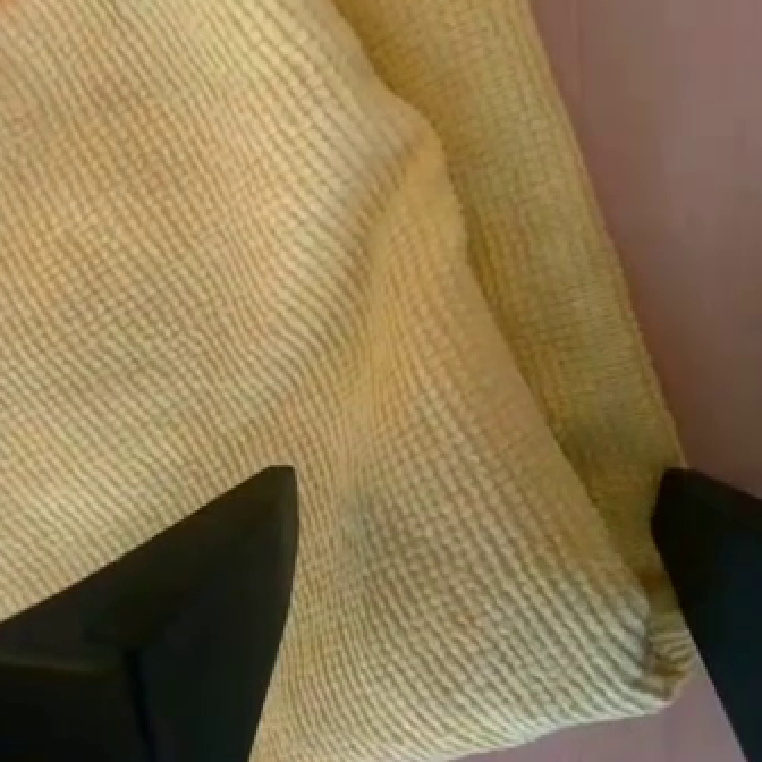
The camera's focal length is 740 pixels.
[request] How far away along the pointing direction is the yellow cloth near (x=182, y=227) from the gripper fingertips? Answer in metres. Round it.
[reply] 0.03 m.
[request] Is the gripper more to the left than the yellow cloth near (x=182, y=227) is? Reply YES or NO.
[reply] NO.
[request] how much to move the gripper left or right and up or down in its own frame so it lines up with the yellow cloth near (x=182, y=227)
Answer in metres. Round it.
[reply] Left by 0.05 m, then up by 0.04 m.
